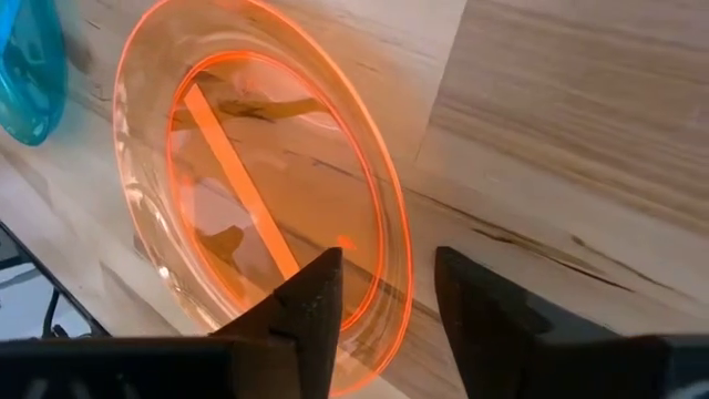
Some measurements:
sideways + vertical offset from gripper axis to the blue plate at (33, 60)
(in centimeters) left 19.5 centimeters / up 5.9 centimeters
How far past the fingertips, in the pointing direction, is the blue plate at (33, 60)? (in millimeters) approximately 118 millimeters
